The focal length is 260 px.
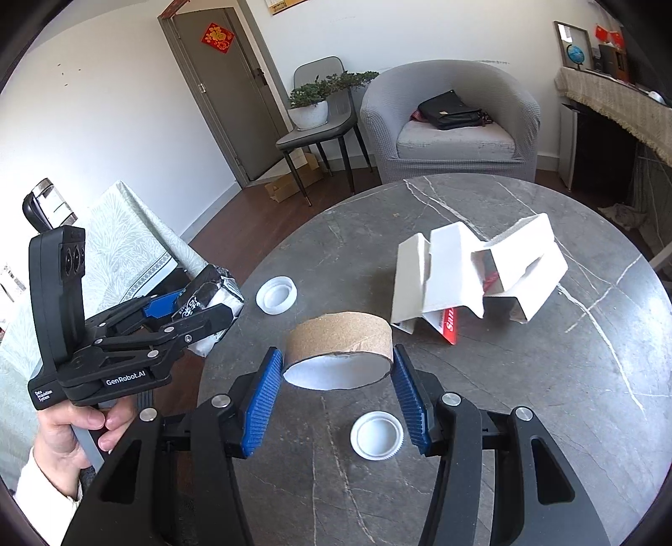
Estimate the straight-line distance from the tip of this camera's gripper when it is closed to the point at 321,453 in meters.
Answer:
0.07

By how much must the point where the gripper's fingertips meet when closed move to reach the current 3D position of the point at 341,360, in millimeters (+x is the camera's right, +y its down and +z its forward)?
(2, 6, 7)

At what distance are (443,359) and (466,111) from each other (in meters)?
1.15

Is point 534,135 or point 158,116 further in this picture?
point 158,116

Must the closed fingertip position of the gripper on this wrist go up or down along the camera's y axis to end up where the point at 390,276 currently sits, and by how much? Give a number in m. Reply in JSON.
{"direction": "up", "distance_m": 0.042}

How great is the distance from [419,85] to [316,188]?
37.68 inches

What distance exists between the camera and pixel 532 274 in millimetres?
143

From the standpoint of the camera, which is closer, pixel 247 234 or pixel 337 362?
pixel 337 362

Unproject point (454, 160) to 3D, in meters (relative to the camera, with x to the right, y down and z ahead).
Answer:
(0.452, -0.466, 0.823)

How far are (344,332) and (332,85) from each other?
1.43 m

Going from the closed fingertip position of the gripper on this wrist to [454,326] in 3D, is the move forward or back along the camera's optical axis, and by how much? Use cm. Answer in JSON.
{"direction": "forward", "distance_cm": 4.2}

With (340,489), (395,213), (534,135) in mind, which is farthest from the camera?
(534,135)

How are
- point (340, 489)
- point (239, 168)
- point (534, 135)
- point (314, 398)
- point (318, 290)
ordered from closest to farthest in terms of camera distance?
point (340, 489), point (314, 398), point (318, 290), point (534, 135), point (239, 168)

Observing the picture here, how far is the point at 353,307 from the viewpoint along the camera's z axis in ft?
0.71

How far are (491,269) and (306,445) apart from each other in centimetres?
17.4

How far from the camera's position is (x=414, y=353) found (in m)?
0.17

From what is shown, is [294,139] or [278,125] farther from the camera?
[278,125]

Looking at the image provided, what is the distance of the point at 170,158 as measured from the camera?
1566 mm

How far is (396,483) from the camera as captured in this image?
0.11 m

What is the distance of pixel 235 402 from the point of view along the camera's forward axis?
75 mm

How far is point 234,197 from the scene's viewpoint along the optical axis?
7.188ft

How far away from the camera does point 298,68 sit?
1197mm

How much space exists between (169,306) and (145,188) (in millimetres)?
1927

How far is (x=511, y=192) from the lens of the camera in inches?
9.96

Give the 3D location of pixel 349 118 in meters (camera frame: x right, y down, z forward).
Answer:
(0.076, -0.877, 1.174)

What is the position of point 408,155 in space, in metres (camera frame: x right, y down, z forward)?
(0.287, -0.498, 0.891)

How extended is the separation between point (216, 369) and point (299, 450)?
0.12 meters
